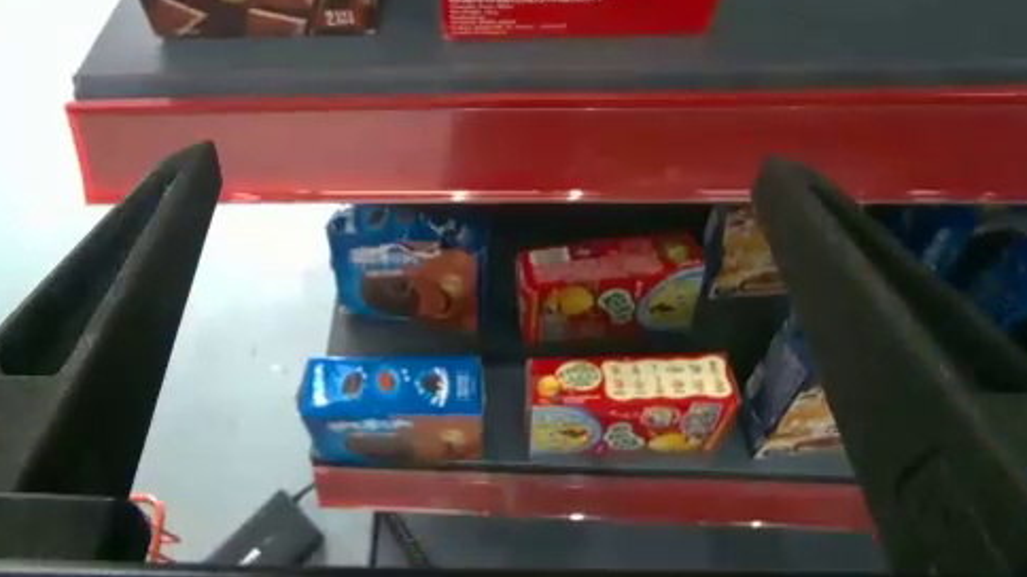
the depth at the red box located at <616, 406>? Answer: Roughly 49.9 cm
